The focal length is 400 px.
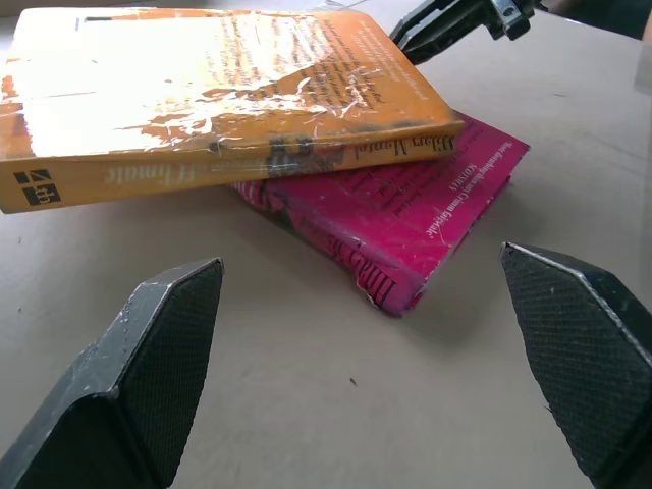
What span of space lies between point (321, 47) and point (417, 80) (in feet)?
0.195

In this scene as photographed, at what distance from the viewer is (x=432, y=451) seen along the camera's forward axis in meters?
0.133

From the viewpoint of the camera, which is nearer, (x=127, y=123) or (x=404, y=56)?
(x=127, y=123)

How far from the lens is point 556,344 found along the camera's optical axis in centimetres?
7.9

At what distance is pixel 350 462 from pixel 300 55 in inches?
7.89

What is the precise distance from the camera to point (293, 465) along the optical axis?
0.127 metres

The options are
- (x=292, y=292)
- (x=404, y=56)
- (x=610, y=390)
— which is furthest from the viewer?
(x=404, y=56)

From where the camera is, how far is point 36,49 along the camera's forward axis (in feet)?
0.625

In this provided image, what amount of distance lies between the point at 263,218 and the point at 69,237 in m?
0.088

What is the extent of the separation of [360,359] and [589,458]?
3.63 inches

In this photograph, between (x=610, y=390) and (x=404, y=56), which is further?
(x=404, y=56)

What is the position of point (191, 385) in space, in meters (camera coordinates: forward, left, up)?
(0.079, 0.027, -0.028)

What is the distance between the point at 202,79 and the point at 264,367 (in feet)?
0.453

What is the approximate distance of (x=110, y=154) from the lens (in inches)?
5.87

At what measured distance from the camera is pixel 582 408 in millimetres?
71

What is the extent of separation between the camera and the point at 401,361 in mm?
156

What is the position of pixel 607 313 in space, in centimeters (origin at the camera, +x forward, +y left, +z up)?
(6.6, -4.7, -1.1)

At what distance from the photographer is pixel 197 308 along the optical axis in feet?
0.274

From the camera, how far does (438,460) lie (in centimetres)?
13.1

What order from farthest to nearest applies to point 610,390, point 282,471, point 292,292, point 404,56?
point 404,56 → point 292,292 → point 282,471 → point 610,390

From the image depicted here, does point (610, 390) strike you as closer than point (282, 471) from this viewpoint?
Yes

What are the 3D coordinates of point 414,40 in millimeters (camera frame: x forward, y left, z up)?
(251, -55, 130)

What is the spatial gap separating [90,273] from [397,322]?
0.131 metres
